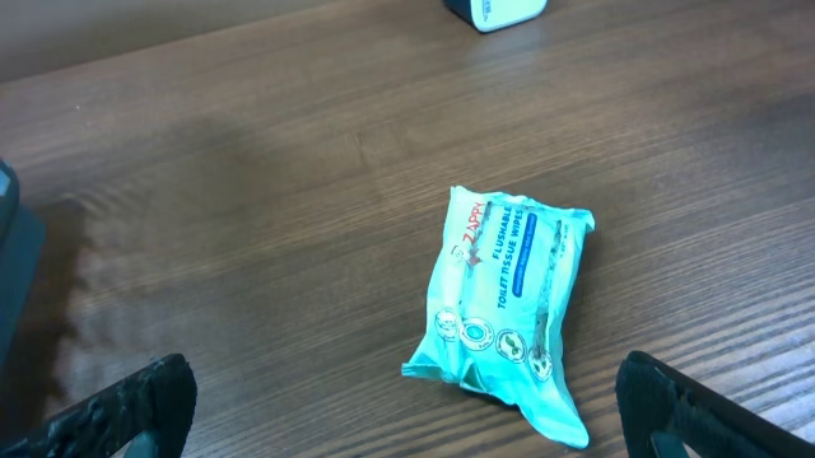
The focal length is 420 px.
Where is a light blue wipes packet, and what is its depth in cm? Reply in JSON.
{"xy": [504, 271], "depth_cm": 19.1}
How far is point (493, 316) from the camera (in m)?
0.181
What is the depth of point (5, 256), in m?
0.248
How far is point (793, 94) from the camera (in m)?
0.303
